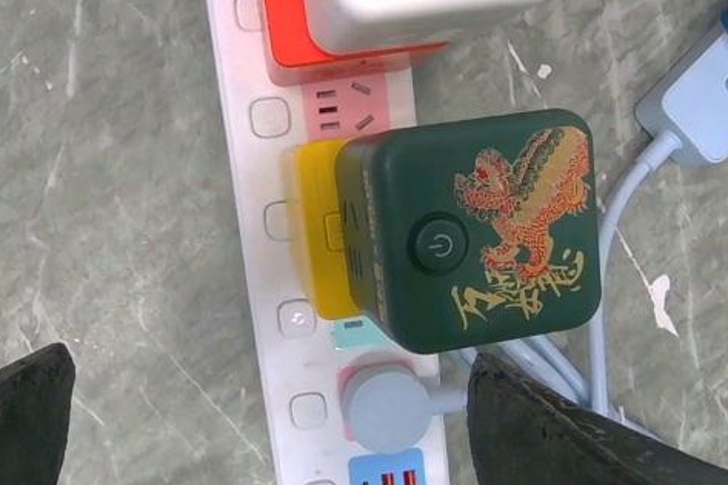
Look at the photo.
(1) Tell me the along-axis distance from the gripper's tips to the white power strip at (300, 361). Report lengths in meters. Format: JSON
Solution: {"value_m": 0.076}
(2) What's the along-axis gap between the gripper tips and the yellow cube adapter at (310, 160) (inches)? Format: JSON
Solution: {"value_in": 3.4}
